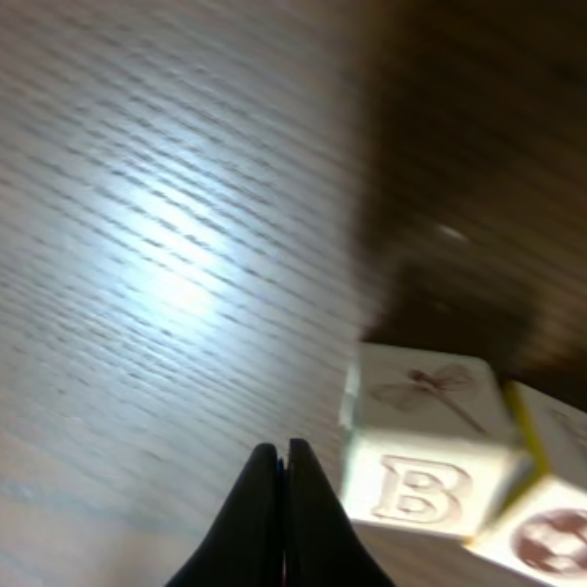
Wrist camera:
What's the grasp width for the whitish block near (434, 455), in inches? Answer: Probably around 1.3 inches.
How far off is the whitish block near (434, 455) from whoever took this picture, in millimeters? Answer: Looks like 103 millimeters.
